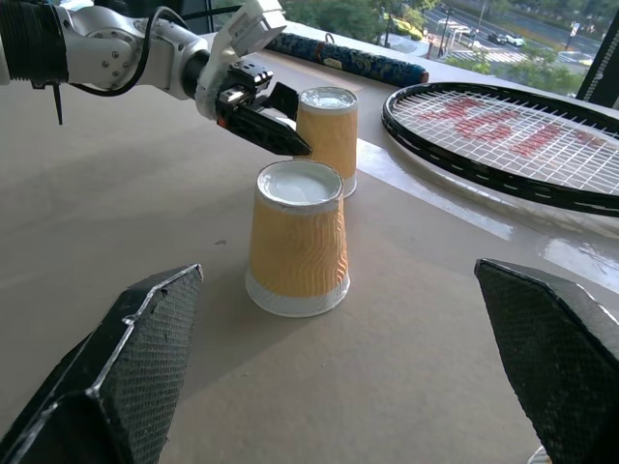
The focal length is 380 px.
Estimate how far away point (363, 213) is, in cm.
34.8
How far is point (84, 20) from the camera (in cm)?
30.7
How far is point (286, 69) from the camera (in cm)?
65.0
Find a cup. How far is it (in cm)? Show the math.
Position in the image: (297, 277)
Endpoints: (297, 159), (297, 316)
Apparent size = 316 − 159 = 157 px
Real size ≈ 10.4 cm
Depth = focal length × real size ÷ apparent size = 380 × 10.4 ÷ 157 = 25.2 cm
